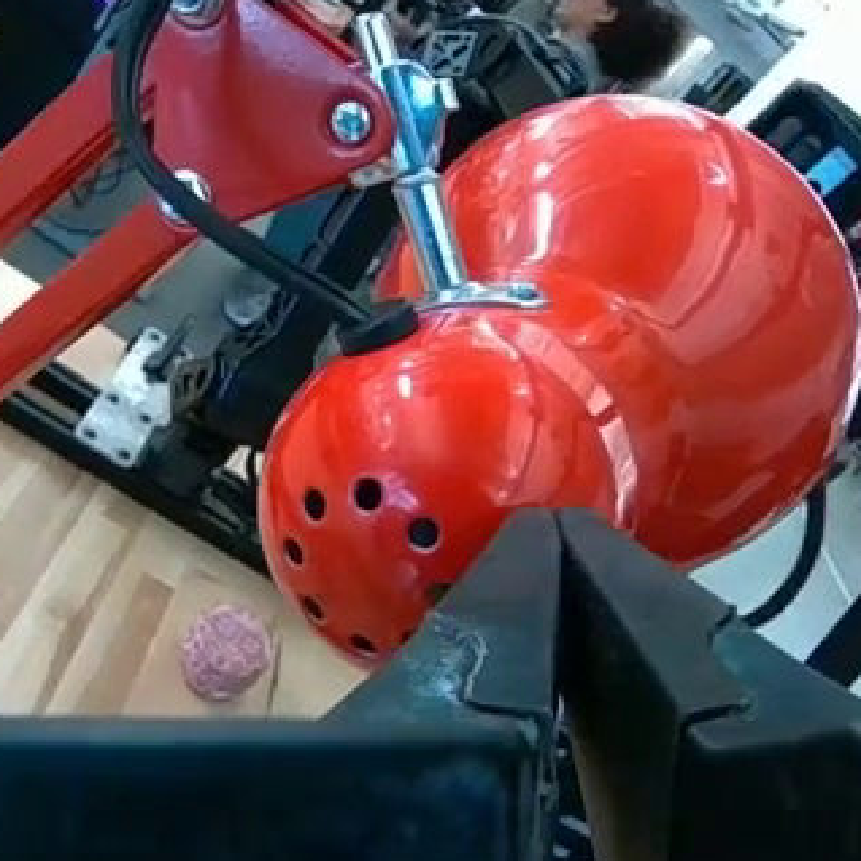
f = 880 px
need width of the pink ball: Approx. 65 mm
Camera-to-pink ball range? Approx. 611 mm
